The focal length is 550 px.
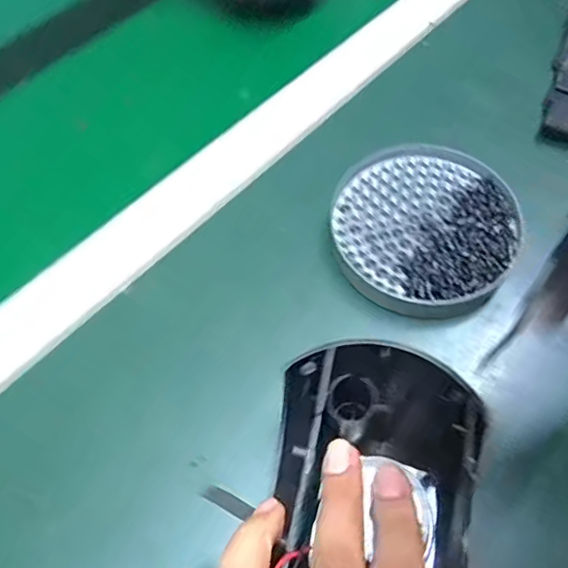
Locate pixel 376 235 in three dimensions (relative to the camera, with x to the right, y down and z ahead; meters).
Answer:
(0.059, -0.031, 0.337)

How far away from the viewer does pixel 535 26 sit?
446 millimetres

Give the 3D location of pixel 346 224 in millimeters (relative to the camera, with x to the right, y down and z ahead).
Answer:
(41, -38, 343)

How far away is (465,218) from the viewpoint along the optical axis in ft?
1.094

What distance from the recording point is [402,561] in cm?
20.3

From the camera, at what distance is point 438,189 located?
350mm

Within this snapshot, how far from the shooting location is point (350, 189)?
1.164 ft

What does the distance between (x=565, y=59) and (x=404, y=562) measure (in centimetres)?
36.9

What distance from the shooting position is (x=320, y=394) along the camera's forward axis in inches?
9.51

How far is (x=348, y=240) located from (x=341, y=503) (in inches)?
6.44

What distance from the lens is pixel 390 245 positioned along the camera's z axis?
33.3 cm

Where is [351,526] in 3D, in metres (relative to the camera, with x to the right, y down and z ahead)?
(0.027, 0.091, 0.214)

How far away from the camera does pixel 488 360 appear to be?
308mm

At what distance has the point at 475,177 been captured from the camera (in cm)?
35.0
